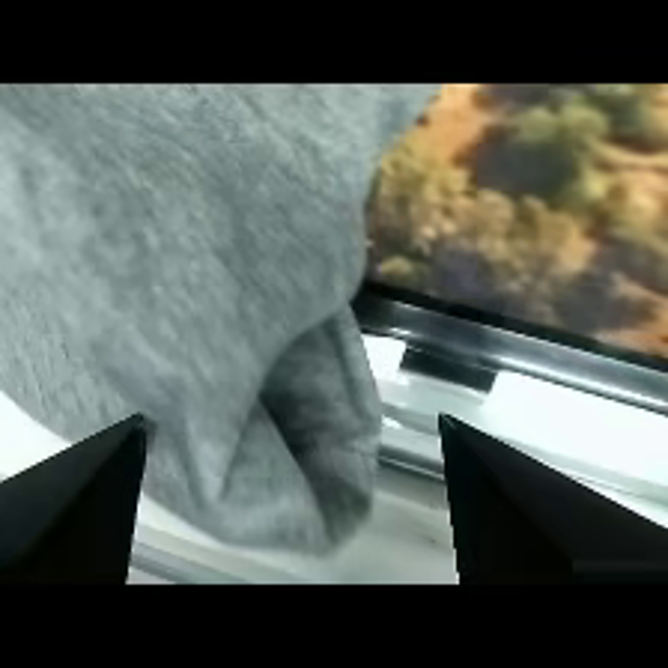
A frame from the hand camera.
1. Need the farther of point (565,114) and point (207,553) from the camera.
point (207,553)
2. Determine the distance from point (225,102) to point (207,553). Measure in inches. Round it. Leave out the unit.
7
3. Work out how far point (463,380) is from point (565,114). Measure in inches. Round it. Leave out the unit.
3
4. Say whether point (463,380) sits closer to the lens than point (410,147) does.
No.
5. Can you estimate how far point (532,421) is from point (410,147)? Measure in inches. Round it. Leave out the unit.
4
6. From the viewpoint of this shot, is point (532,421) under 10 inches away?
Yes.
